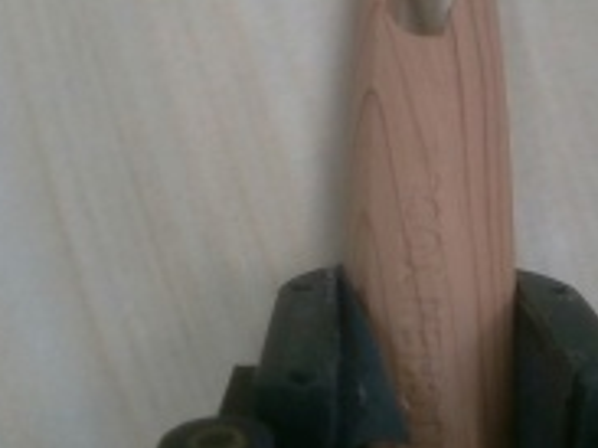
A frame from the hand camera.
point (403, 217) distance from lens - 9 cm
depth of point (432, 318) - 8 cm
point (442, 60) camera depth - 9 cm
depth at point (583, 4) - 11 cm
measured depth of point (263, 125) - 11 cm
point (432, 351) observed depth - 8 cm
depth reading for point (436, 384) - 8 cm
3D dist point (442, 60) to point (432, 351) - 4 cm
